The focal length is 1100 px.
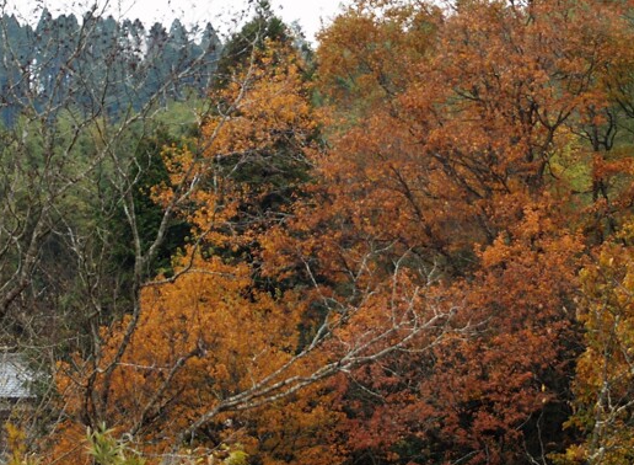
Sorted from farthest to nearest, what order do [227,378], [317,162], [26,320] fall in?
[317,162], [227,378], [26,320]

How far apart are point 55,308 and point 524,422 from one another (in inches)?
287

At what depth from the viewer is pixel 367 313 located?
1222 centimetres

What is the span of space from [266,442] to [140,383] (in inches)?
132

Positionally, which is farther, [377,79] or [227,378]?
[377,79]

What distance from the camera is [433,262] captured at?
18689 mm

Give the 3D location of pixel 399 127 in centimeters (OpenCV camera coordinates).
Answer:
(141, -178, 1865)

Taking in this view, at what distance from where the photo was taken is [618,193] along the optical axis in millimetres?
20153

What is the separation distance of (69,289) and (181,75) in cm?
883

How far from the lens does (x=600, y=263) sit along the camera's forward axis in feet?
40.3

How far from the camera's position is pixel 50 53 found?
8.26 metres

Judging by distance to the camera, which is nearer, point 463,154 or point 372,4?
point 463,154

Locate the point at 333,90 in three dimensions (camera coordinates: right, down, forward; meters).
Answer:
(0.35, -3.04, 23.49)

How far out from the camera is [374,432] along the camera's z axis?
16.0 metres

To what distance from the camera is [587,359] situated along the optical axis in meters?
13.6

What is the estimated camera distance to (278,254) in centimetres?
1920

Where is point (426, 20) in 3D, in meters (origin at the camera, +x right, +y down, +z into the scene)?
(2.21, -4.25, 21.96)

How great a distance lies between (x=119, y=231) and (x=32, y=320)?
13352 millimetres

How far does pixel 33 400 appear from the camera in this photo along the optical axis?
36.0ft

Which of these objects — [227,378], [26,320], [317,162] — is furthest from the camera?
[317,162]

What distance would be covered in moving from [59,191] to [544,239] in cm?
1009

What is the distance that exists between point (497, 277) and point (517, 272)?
0.61 meters
